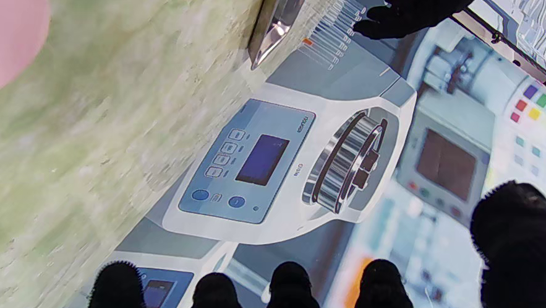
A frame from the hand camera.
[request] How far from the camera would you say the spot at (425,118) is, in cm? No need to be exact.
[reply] 95 cm
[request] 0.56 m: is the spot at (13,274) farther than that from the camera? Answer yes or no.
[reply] No
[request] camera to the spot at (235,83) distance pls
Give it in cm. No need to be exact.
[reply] 53 cm
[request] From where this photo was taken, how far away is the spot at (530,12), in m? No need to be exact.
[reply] 1.62 m
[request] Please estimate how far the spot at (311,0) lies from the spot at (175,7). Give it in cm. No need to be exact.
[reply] 48 cm
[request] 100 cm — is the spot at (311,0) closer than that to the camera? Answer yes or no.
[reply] Yes
